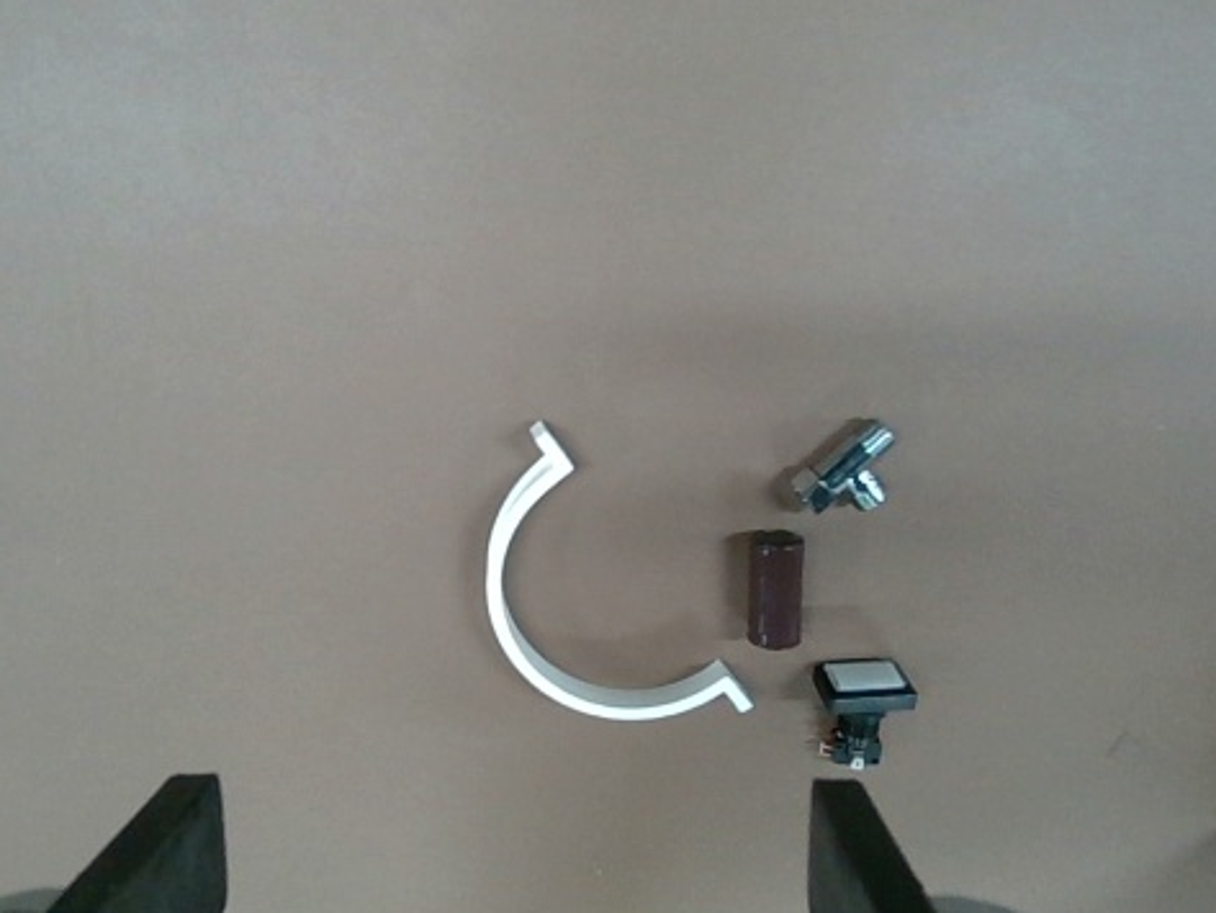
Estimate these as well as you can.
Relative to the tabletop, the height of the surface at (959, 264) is 0.0 inches.
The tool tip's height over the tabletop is 14.8 inches.
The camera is 20.6 inches above the tabletop.
